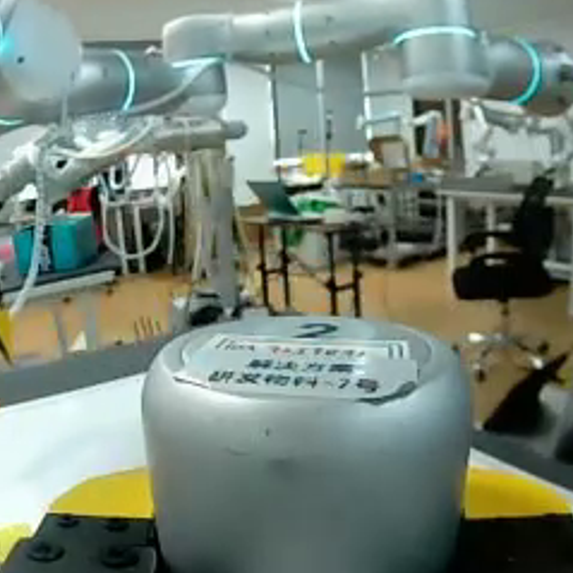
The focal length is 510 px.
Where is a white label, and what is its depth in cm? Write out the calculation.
Position in the image: (245, 365)
Endpoints: (186, 363), (416, 372)
Size in the image = sqrt((416 - 186)^2 + (372 - 363)^2) = 230 px
True size: about 3.3 cm
Distance from the camera = focal length * true size / size in the image = 510 * 3.3 / 230 = 7.3 cm
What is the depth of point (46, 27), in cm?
40.3
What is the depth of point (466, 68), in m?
0.691
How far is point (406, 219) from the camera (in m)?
4.825
